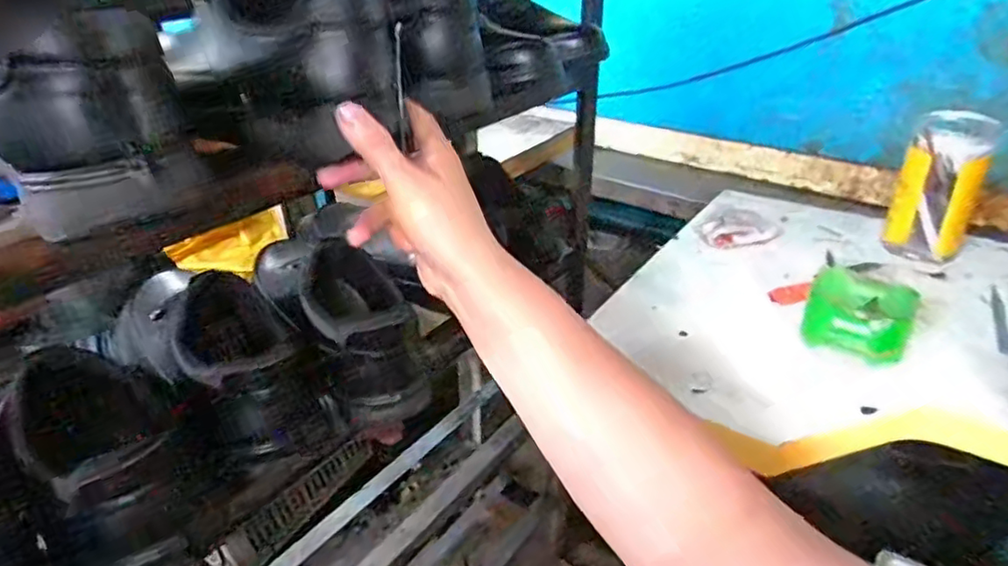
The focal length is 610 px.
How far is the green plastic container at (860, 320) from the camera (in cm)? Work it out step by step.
Endpoints: (806, 300), (913, 330)
Real span ≈ 10.6 cm
Span in pixels = √((913 - 806)² + (330 - 300)²) = 111 px
Depth = focal length × real span / span in pixels = 610 × 10.6 / 111 = 58.3 cm
